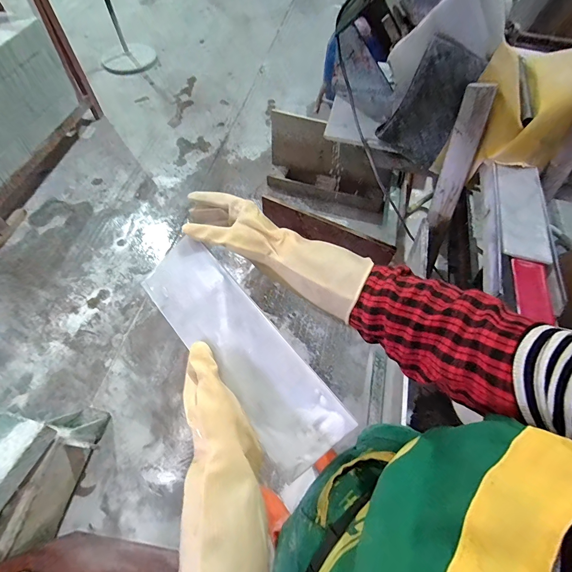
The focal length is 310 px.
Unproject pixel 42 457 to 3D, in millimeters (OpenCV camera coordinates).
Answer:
(-679, 478, 859)

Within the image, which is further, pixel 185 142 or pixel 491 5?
pixel 185 142

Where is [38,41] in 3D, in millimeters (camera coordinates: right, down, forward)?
(-1118, -1103, 1389)

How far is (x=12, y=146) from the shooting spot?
138.4cm

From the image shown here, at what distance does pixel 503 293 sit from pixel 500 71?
1.839 feet

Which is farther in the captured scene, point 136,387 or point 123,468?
point 136,387

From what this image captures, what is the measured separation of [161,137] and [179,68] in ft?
2.162

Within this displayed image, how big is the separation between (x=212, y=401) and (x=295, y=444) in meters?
0.100

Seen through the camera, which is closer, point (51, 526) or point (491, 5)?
point (491, 5)

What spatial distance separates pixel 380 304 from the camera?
311 millimetres

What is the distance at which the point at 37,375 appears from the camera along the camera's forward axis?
1200 millimetres

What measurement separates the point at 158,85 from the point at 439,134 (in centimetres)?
193.7

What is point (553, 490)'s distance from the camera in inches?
6.69

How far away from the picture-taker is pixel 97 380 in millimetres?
1200

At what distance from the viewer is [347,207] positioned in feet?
5.306

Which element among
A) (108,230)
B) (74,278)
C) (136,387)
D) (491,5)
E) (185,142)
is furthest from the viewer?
(185,142)

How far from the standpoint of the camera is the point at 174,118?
1.896 metres

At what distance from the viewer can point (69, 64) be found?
1.576m

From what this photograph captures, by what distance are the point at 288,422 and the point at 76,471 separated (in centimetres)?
104.9

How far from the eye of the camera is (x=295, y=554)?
0.348 metres

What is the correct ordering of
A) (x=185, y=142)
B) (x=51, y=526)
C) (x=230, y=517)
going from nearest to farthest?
1. (x=230, y=517)
2. (x=51, y=526)
3. (x=185, y=142)

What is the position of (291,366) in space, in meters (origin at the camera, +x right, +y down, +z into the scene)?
(0.006, 0.088, 0.334)

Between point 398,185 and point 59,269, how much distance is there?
1.642 m
